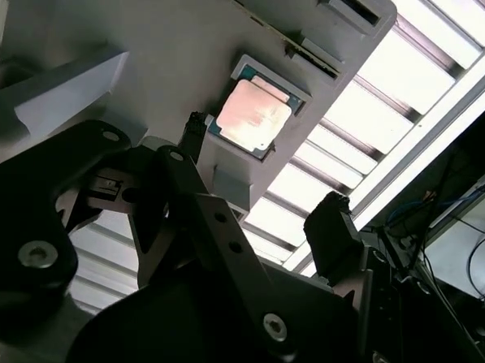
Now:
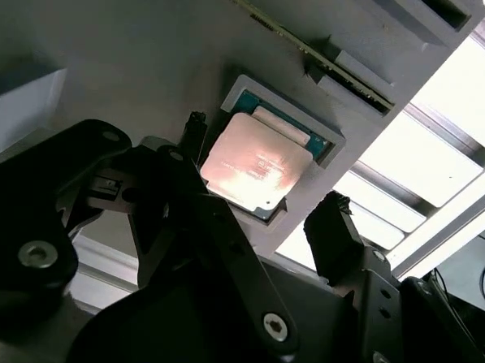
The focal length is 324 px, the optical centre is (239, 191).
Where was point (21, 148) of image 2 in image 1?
[91, 107]
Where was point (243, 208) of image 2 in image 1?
[244, 149]
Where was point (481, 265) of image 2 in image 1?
[467, 252]
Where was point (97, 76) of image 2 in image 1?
[149, 56]
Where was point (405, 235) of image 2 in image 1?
[363, 176]
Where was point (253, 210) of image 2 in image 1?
[251, 151]
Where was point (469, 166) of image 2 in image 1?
[404, 122]
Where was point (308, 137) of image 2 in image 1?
[288, 97]
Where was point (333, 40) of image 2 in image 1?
[303, 32]
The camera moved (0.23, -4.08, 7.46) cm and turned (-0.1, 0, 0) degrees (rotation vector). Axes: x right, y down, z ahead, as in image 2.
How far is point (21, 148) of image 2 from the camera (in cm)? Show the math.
In image 1: (91, 107)
Lens distortion: small
With the camera's turn undone = (91, 107) rotated by (0.1, 0, 0) degrees = (91, 106)
Shift in x = 91 - 21 = 70 px
Pixels from centre = 91 - 239 = -148 px
Depth = (focal length * move right - pixels from centre * move ahead) / shift = (324 * 0.23 - (-148) * 7.46) / 70 = (74.52 - (-1104.08)) / 70 = 1178.6 / 70 = 16.8 cm
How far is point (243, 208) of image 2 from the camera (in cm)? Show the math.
In image 1: (244, 149)
Lens distortion: small
With the camera's turn undone = (244, 149) rotated by (0.1, 0, 0) degrees = (244, 148)
Shift in y = 148 - 208 = -60 px
Pixels from centre = 148 - 191 = -43 px
Depth = (focal length * move down - pixels from centre * move ahead) / shift = (324 * (-4.08) - (-43) * 7.46) / (-60) = (-1321.92 - (-320.78)) / (-60) = -1001.14 / (-60) = 16.7 cm
